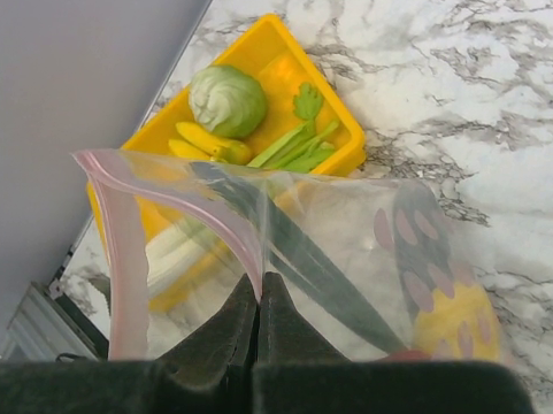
The pale green cabbage is approximately 9.9 centimetres in width.
As the crow flies, the yellow tray near x=268, y=53 to the pale green cabbage near x=227, y=98 is 12.4 centimetres.
The camera is separated from the pale green cabbage by 54.6 centimetres.
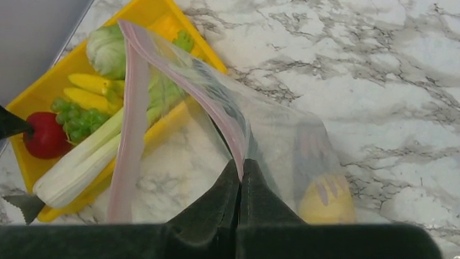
The red tomato is approximately 6.5 centimetres in width.
As the crow flies, the red tomato near x=46, y=142 to the yellow tray near x=153, y=10 is 29.5 centimetres.
The camera is separated from the yellow tray by 61.3 centimetres.
